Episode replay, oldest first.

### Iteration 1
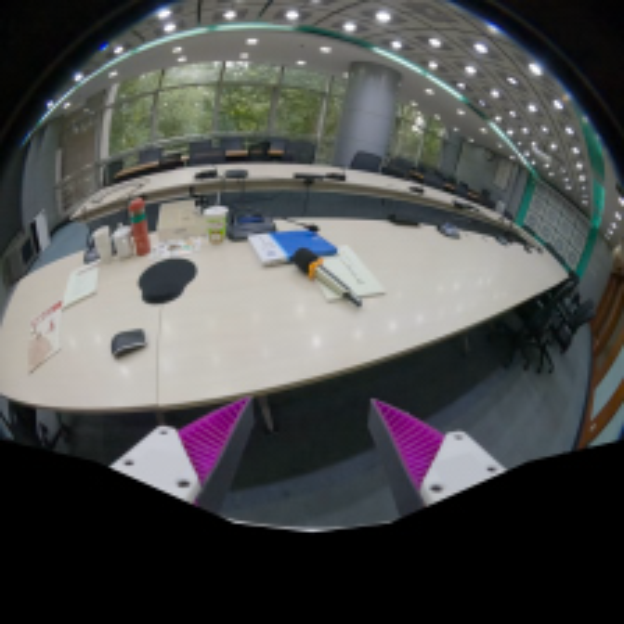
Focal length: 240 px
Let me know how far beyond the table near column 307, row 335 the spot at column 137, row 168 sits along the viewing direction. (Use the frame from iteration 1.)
approx. 1.81 m
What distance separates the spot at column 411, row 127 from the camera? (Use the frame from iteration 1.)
approx. 4.99 m

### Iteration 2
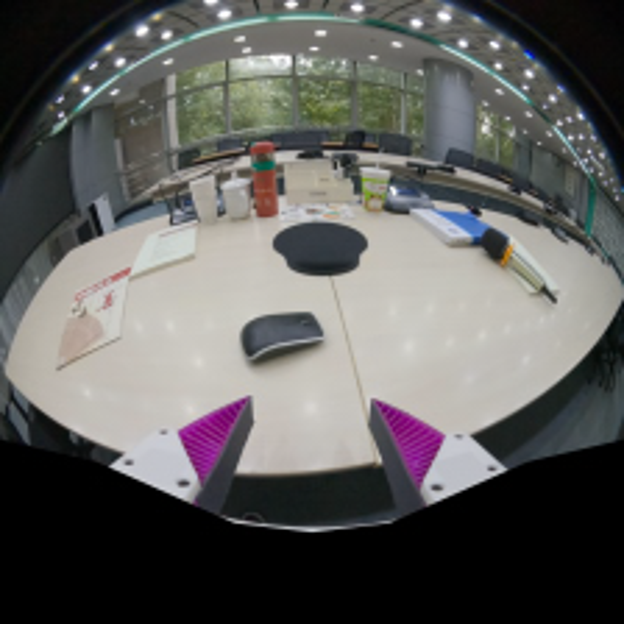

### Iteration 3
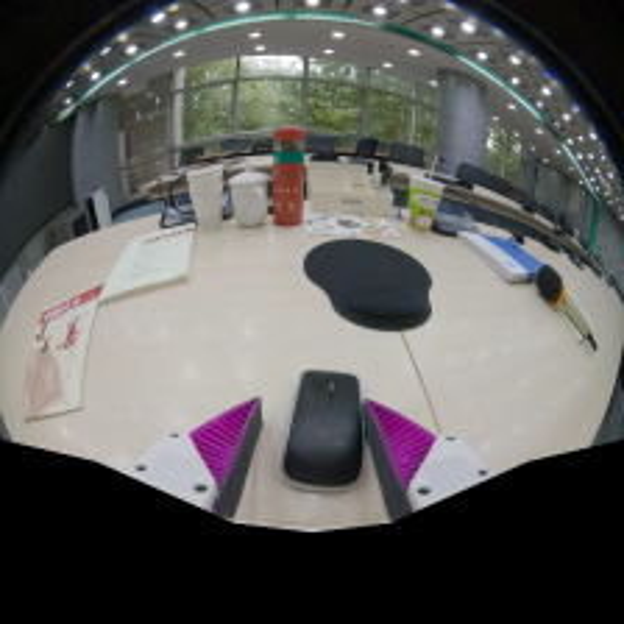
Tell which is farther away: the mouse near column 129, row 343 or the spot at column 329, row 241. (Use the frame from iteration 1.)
the spot at column 329, row 241
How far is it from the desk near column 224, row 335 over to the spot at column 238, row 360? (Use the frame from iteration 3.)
approx. 0.04 m
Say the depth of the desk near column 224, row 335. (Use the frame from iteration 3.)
approx. 0.26 m
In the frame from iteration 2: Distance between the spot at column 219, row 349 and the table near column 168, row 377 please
approx. 0.08 m
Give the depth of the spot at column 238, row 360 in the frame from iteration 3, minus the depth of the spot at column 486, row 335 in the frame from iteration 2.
-0.08 m
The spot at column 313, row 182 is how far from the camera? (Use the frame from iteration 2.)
approx. 0.73 m
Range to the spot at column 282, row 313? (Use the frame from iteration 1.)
approx. 0.64 m
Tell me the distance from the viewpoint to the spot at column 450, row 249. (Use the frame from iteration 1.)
approx. 1.26 m
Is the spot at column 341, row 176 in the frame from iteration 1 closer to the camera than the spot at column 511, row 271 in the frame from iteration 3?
no
